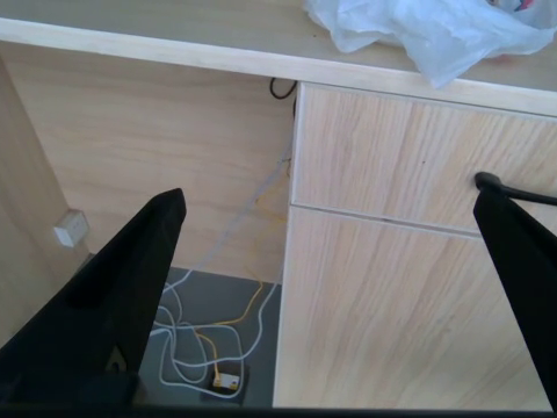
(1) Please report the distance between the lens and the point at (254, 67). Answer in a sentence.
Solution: The point at (254, 67) lies at roughly 285 millimetres from the camera.
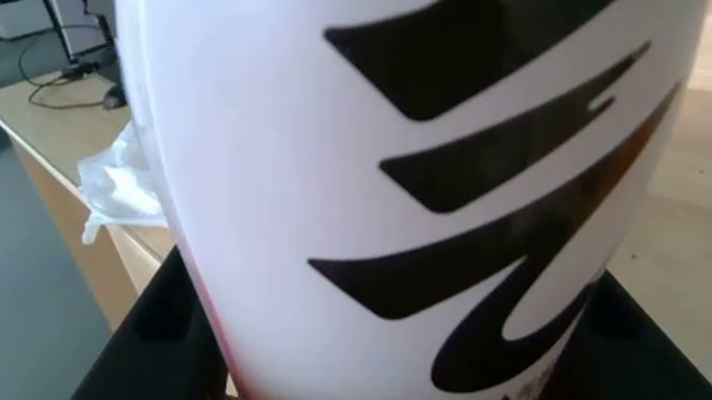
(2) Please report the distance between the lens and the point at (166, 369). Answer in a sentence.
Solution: The point at (166, 369) lies at roughly 73 millimetres from the camera.
